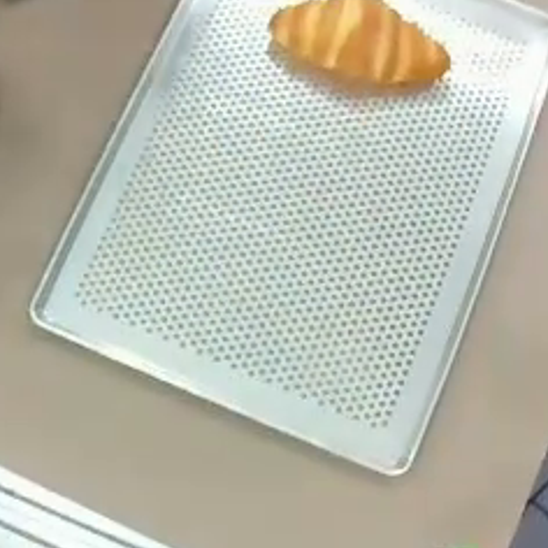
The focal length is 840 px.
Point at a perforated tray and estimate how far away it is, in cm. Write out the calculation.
Position in the image: (279, 235)
Opposite edges: (131, 104), (489, 254)
Span in pixels = sqrt((489 - 131)**2 + (254 - 104)**2) = 388 px
True span ~ 30.6 cm
Distance from the camera = focal length * true span / span in pixels = 840 * 30.6 / 388 = 66.2 cm
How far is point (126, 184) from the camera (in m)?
0.65
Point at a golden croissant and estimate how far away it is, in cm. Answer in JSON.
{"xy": [354, 38], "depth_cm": 60.9}
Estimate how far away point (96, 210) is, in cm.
65.1
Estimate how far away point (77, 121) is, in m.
0.67
